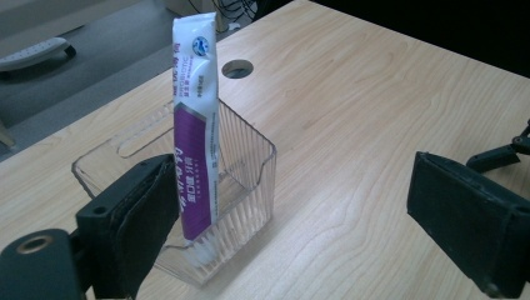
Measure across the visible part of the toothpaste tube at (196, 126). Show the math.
Physical size: about 3.3 cm
Edge pixels: (174, 127), (217, 126)
Size in the image = sqrt((217 - 174)^2 + (127 - 126)^2) = 43 px
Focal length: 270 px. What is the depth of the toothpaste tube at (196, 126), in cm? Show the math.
Depth = focal length * physical size / size in the image = 270 * 3.3 / 43 = 20.7 cm
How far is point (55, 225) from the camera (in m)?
0.277
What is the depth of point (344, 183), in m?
0.291
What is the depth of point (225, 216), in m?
0.184
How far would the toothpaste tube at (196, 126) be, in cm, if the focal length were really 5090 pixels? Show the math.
Depth = focal length * physical size / size in the image = 5090 * 3.3 / 43 = 390.6 cm
